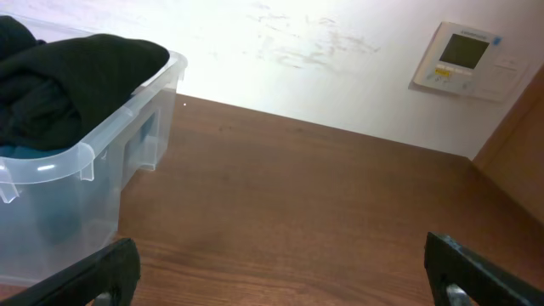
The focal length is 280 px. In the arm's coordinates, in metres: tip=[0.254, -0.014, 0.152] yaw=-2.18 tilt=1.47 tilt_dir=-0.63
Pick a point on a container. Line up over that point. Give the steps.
Container: pixel (61, 188)
Going straight down, the gripper lands: below the picture
Error right in the picture ≈ -0.120 m
Error up in the picture ≈ 0.071 m
Picture right, in the arm's axes = (cos(yaw), sin(yaw)) = (cos(-2.18), sin(-2.18)) = (-0.572, -0.820)
Picture up, in the arm's axes = (-sin(yaw), cos(yaw)) = (0.820, -0.572)
Move = error right · picture right + error up · picture up = -0.120 · (-0.572, -0.820) + 0.071 · (0.820, -0.572) = (0.127, 0.058) m
Goal = tip + move = (0.254, -0.014) + (0.127, 0.058) = (0.381, 0.044) m
Length of the move = √(0.127² + 0.058²) = 0.140 m
Lined up to begin with (within 0.02 m)? 0.140 ≥ 0.02, so no
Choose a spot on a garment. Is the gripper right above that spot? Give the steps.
Garment: pixel (70, 79)
Going straight down, the gripper lands: below the picture
Error right in the picture ≈ -0.150 m
Error up in the picture ≈ 0.138 m
Picture right, in the arm's axes = (cos(yaw), sin(yaw)) = (cos(-2.18), sin(-2.18)) = (-0.572, -0.820)
Picture up, in the arm's axes = (-sin(yaw), cos(yaw)) = (0.820, -0.572)
Move = error right · picture right + error up · picture up = -0.150 · (-0.572, -0.820) + 0.138 · (0.820, -0.572) = (0.199, 0.044) m
Goal = tip + move = (0.254, -0.014) + (0.199, 0.044) = (0.453, 0.030) m
Length of the move = √(0.199² + 0.044²) = 0.204 m
Lined up (within 0.02 m)? 0.204 ≥ 0.02, so no
